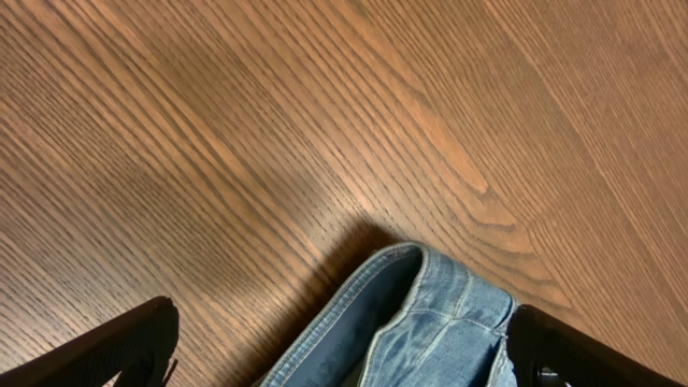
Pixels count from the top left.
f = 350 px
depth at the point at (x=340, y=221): 22.7 cm
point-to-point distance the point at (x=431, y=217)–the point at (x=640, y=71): 23.3 cm
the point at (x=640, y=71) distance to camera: 29.6 cm
